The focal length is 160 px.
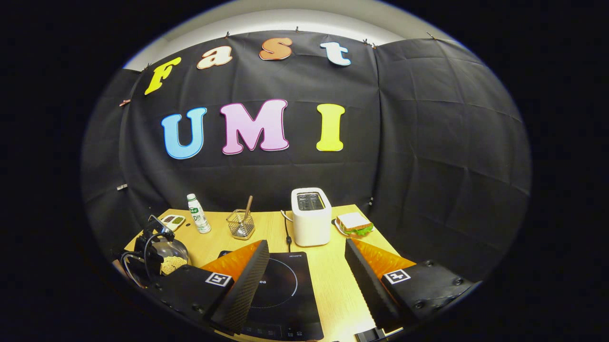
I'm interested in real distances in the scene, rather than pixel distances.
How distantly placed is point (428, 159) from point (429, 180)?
5.42 inches

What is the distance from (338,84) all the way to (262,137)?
0.611 m

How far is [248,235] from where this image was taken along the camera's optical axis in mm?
538

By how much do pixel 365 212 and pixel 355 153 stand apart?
52.0cm

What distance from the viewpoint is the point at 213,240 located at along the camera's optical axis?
0.504 metres

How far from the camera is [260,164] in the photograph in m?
0.836

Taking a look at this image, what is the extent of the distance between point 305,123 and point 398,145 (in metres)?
0.605

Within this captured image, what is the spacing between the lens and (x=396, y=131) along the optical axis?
824 millimetres

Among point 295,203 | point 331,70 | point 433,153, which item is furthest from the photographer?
point 331,70

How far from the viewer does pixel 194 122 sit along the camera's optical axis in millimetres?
658

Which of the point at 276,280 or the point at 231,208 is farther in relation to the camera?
the point at 231,208

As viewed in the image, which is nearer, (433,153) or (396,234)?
(433,153)

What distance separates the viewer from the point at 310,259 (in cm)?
42.4

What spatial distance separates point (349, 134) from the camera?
88.2 centimetres

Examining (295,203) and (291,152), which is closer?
(295,203)

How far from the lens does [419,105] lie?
2.091 ft

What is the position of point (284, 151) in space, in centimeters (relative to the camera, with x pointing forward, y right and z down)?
(84.1, -11.7, -15.2)

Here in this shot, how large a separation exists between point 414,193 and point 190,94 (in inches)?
59.61

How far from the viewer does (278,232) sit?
594mm

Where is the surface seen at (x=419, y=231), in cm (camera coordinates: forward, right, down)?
(68.5, 70.8, 39.7)

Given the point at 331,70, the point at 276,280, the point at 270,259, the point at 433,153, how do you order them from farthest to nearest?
the point at 331,70 > the point at 433,153 > the point at 270,259 > the point at 276,280

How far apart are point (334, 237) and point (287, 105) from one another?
2.565 feet

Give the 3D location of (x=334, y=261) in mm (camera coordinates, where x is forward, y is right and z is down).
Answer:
(405, 92, 310)
